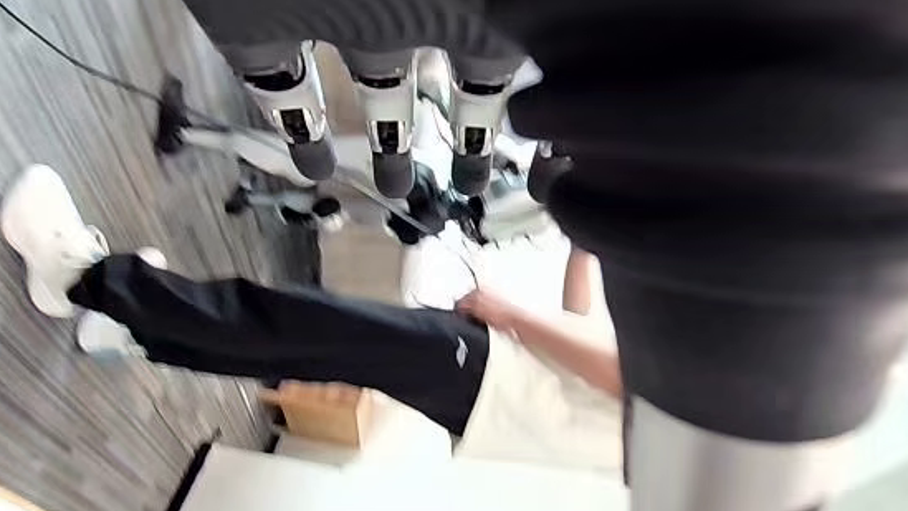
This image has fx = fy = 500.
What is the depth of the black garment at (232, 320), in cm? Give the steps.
Actual size ≈ 74.8 cm
Opposite edges: (77, 283), (480, 379)
Apparent size = √((480 - 77)² + (379 - 283)²) = 414 px
Distance = focal length · actual size / apparent size = 500 · 74.8 / 414 = 90.3 cm
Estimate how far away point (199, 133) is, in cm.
116.6
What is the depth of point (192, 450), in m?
1.55
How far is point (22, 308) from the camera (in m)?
0.92
